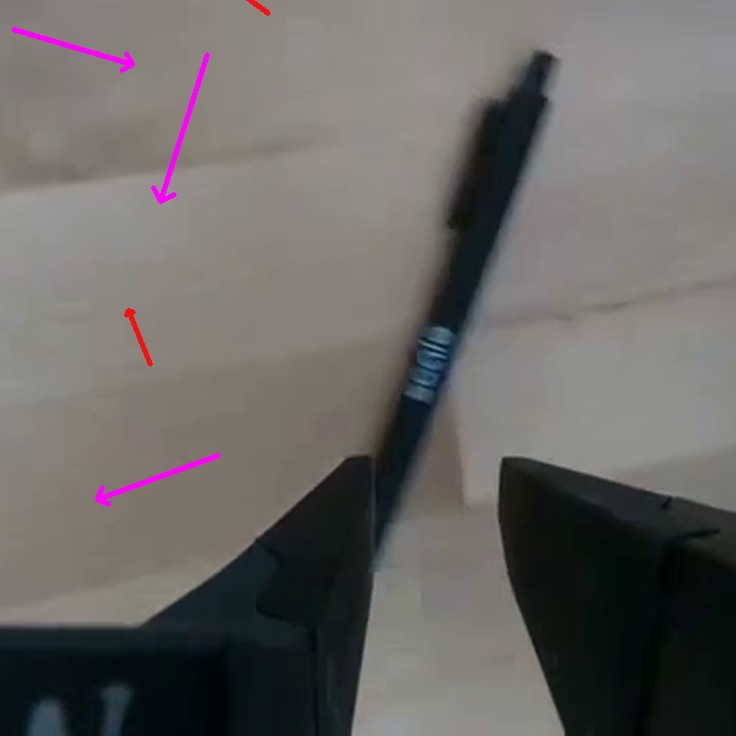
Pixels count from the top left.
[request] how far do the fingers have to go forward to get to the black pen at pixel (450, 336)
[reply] About 5.2 cm
